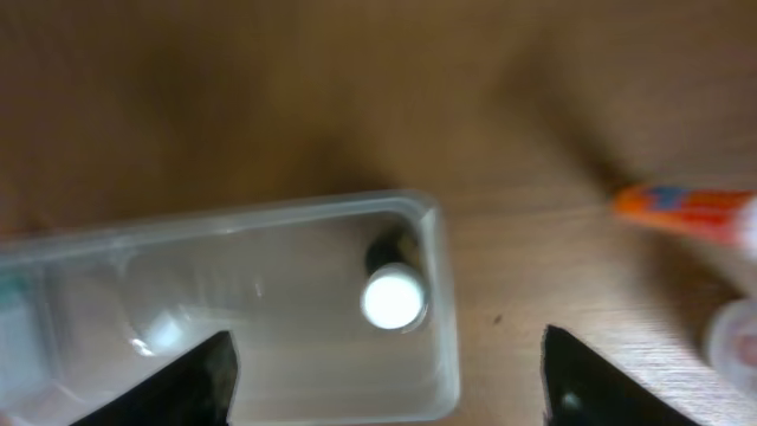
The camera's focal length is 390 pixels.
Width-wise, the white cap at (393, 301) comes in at 0.03 m.
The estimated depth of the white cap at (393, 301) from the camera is 0.20 m.
